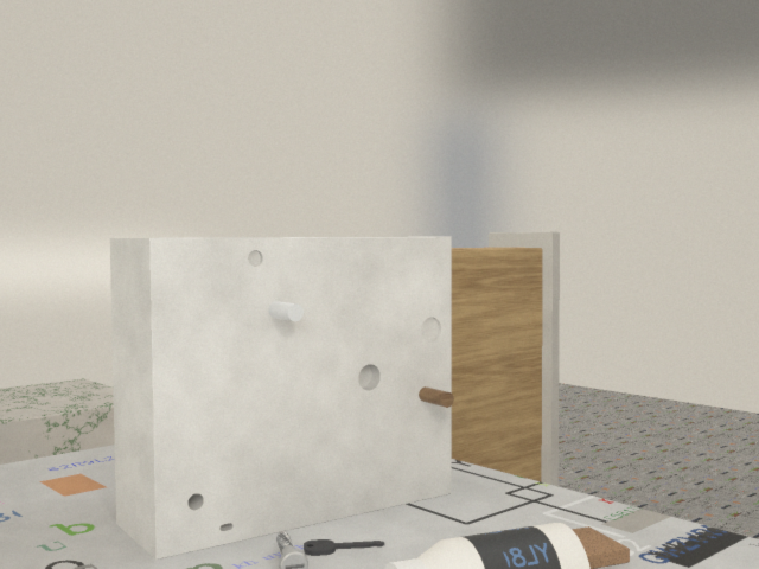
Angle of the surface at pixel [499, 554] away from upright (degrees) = 55
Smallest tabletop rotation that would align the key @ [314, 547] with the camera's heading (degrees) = 81
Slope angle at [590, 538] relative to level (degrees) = 0
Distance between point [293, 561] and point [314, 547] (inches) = 1.7
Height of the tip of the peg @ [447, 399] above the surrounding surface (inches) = 1.0
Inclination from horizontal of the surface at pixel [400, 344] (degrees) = 90
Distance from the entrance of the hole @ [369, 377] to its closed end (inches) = 0.4
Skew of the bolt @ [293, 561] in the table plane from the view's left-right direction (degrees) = 75
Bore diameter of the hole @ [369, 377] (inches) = 0.7
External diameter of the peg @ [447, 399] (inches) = 0.4
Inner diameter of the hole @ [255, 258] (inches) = 0.4
